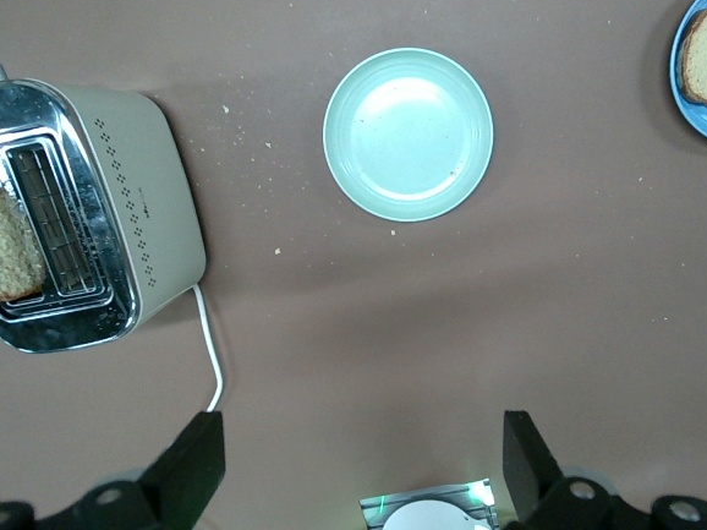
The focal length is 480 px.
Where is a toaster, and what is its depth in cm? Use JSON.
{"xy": [91, 165], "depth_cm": 41.4}
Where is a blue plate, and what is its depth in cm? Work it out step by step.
Location: (409, 119)
Edges: (407, 48), (407, 220)
Apparent span = 220 - 48 = 172 px
True span ≈ 19.9 cm
Distance = focal length · true span / apparent span = 480 · 19.9 / 172 = 55.5 cm
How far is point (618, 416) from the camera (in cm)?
66.0
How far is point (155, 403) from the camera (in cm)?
67.1
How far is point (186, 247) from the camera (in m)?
0.552
